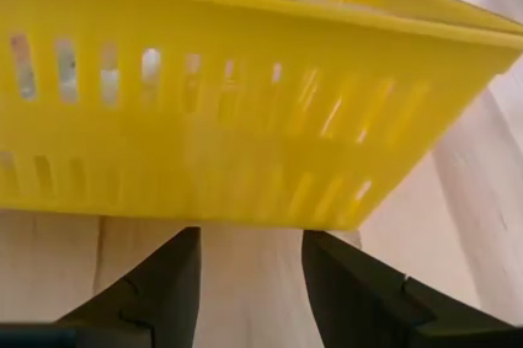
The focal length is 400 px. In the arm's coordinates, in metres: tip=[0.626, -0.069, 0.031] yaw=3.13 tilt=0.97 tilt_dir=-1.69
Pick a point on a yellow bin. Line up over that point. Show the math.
Yellow bin: pixel (297, 97)
Going straight down, the gripper lands at: (238, 278)
Gap right in the image ≈ 0.000 m
Gap up in the image ≈ 0.013 m
Image right, in the arm's axes = (cos(yaw), sin(yaw)) = (cos(3.13), sin(3.13)) = (-1.000, 0.012)
Image up, in the arm's axes = (-sin(yaw), cos(yaw)) = (-0.012, -1.000)
Move = gap right * image right + gap up * image up = 0.000 * (-1.000, 0.012) + 0.013 * (-0.012, -1.000) = (0.000, -0.013) m
Goal = tip + move = (0.626, -0.069) + (0.000, -0.013) = (0.626, -0.082) m
Distance to move = sqrt(0.000^2 + (-0.013)^2) = 0.013 m
Lined up to begin with (within 0.02 m)? 0.013 < 0.02, so yes
